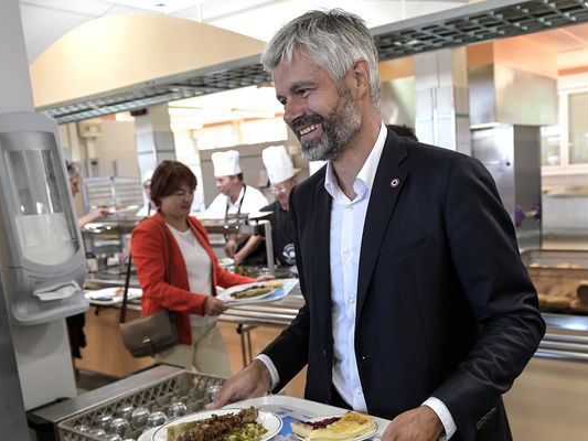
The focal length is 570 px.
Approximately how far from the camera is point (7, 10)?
1718mm

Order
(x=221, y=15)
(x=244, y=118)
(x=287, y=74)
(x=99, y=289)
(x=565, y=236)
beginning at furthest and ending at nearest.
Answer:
1. (x=244, y=118)
2. (x=565, y=236)
3. (x=99, y=289)
4. (x=221, y=15)
5. (x=287, y=74)

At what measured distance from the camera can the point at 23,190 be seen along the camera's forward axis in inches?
68.5

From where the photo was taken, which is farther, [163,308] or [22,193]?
[163,308]

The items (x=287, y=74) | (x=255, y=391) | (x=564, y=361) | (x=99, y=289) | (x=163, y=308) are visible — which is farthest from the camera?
(x=99, y=289)

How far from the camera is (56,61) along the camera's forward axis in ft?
14.4

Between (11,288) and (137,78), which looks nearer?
(11,288)

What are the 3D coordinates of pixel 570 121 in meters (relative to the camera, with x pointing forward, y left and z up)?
(8.64, -4.17, 1.49)

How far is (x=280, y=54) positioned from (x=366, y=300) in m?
0.52

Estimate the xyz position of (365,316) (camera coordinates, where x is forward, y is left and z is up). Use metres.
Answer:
(1.15, -0.14, -0.19)

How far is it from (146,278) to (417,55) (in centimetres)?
220

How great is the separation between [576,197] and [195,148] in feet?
28.0

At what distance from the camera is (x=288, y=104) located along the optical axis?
1.14 m

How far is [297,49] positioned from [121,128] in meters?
8.49

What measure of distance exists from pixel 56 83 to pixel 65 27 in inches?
23.2

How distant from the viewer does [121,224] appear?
4.04 m

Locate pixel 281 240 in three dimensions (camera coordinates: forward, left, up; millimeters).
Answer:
(3724, 79, -133)

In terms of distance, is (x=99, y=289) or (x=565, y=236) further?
(x=565, y=236)

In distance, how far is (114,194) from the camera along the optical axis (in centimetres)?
649

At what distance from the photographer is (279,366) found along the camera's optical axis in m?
1.37

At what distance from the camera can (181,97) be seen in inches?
169

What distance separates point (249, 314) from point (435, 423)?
211 centimetres

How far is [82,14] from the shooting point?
3.87 metres
